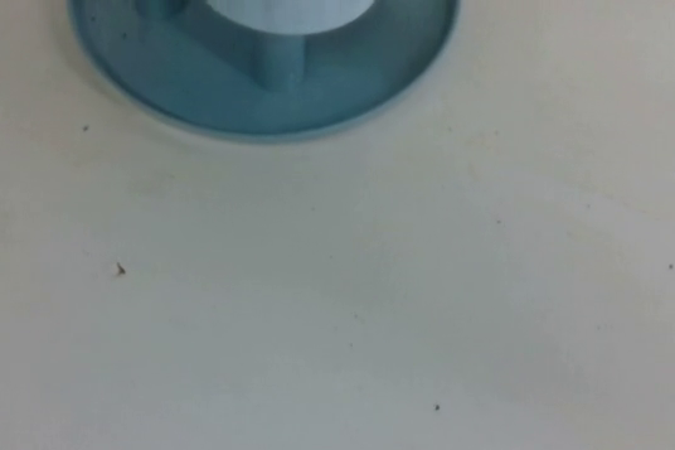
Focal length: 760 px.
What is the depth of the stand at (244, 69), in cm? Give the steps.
Physical span ~ 15.1 cm
Edge pixels: (100, 69), (425, 69)
Span in pixels = 425 - 100 = 325 px
Depth = focal length * physical span / span in pixels = 760 * 15.1 / 325 = 35.3 cm
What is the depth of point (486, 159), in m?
0.34
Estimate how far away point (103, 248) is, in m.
0.33
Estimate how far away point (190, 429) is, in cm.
29.4
